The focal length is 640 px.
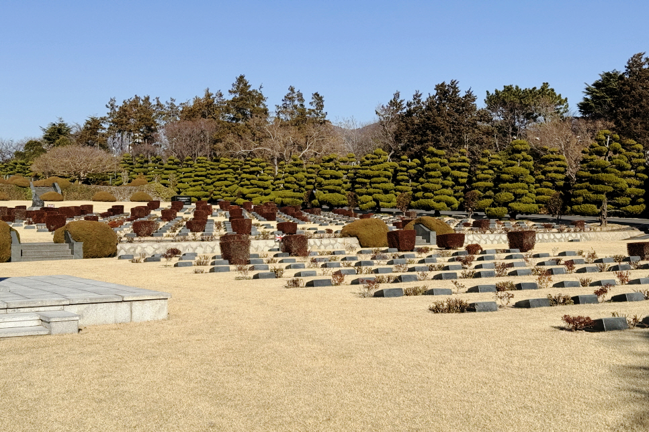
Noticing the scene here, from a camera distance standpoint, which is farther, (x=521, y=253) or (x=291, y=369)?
(x=521, y=253)

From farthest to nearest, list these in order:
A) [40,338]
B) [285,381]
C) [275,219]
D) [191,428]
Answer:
[275,219]
[40,338]
[285,381]
[191,428]

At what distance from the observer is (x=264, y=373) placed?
6.97 meters

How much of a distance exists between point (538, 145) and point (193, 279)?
49.3 meters

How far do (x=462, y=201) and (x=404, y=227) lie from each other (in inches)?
917

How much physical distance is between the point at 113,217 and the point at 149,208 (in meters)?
5.20

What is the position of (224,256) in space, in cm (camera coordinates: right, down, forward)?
(-306, 124, 1944)

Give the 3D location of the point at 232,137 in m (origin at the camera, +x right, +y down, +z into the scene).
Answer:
(-10.89, -9.23, 75.31)

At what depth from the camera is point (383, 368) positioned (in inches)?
281

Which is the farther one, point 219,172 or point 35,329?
point 219,172

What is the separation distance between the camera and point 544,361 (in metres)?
7.30

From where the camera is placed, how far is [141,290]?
35.3 ft

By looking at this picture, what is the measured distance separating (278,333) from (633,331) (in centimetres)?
499

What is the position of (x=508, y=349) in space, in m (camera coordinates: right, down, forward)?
(2.28, 1.66, 7.91)

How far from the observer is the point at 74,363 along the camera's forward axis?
7.38m

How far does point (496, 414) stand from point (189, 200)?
5571 centimetres

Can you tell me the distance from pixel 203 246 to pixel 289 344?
15697mm

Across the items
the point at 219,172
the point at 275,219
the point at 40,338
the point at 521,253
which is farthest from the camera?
the point at 219,172

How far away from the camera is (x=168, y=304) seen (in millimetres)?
11648

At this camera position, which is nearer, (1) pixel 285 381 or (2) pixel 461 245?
(1) pixel 285 381

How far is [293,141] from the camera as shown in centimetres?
7062

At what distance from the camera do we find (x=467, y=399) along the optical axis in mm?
5988

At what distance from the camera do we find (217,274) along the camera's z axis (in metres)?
16.7
